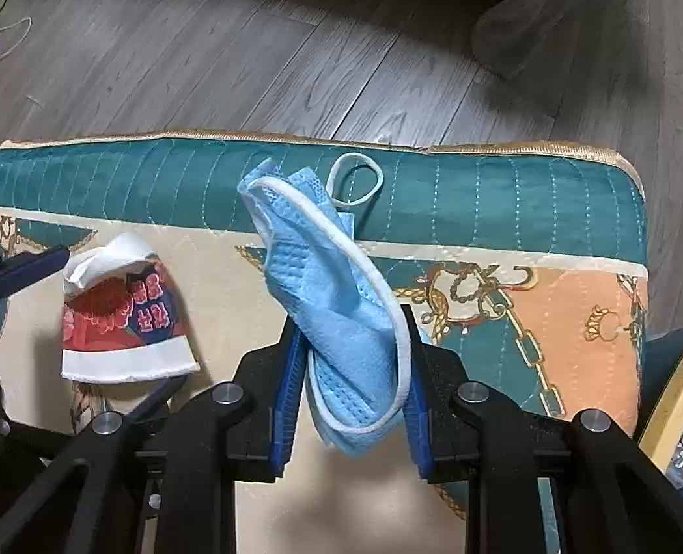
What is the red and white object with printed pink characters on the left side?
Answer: It appears to be a crumpled plastic package or wrapper with printed lettering.
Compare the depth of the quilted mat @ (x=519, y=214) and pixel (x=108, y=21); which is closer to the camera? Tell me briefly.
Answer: Closer: the quilted mat @ (x=519, y=214)
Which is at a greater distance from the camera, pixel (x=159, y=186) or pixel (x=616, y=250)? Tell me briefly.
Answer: That would be pixel (x=159, y=186).
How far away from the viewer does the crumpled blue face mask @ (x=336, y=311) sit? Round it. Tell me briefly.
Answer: About 10 centimeters.
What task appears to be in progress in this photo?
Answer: The gripper appears to be picking up or moving a used face mask.
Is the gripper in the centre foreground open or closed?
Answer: Closed around an object.
